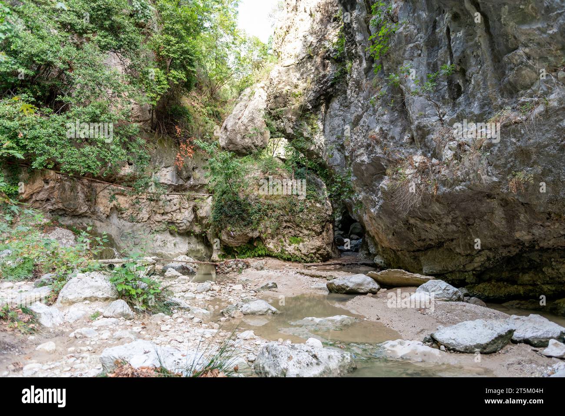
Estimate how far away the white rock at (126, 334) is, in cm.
434.8
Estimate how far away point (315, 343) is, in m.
4.62
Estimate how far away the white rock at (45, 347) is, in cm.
364.3
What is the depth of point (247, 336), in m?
4.97
